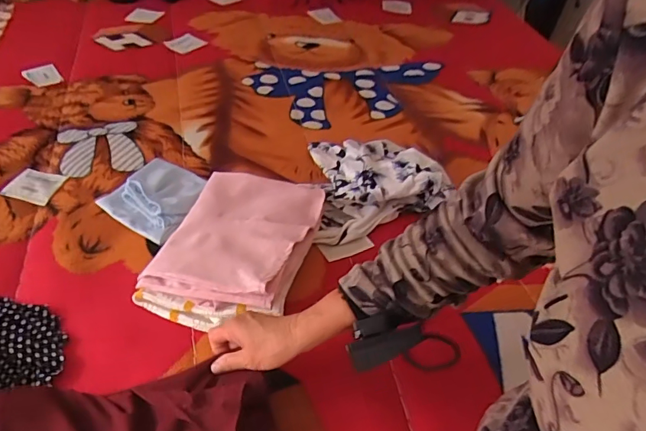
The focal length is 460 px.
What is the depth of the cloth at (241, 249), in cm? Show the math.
Endpoints: (137, 285), (323, 190)
Actual size ≈ 29.0 cm
Size in pixels = √((323 − 137)² + (285 − 190)²) = 209 px
Distance = focal length × actual size ÷ size in pixels = 460 × 29.0 ÷ 209 = 63.8 cm
